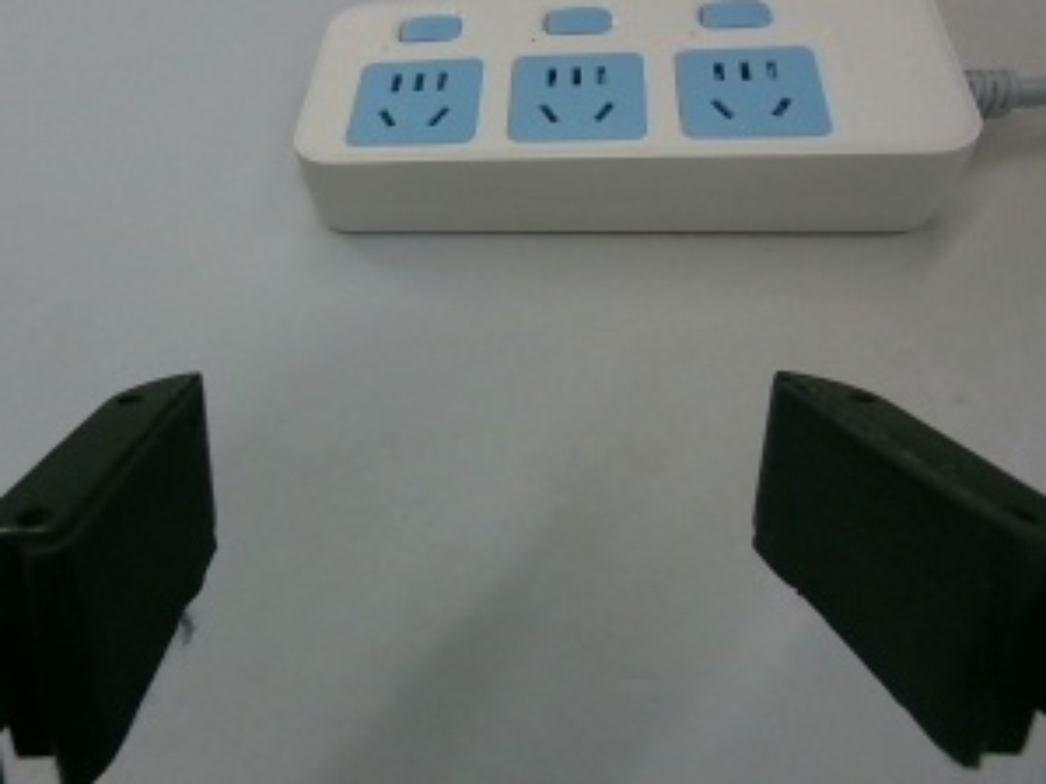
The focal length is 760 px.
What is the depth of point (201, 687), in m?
0.156
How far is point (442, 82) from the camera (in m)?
0.207
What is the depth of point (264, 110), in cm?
25.7
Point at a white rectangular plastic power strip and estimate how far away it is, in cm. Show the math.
Pixel: (753, 106)
Edges: (306, 103), (974, 103)
Size in pixels = 974 − 306 = 668 px
True size ≈ 16.7 cm
Depth = focal length × true size / size in pixels = 760 × 16.7 / 668 = 19.0 cm
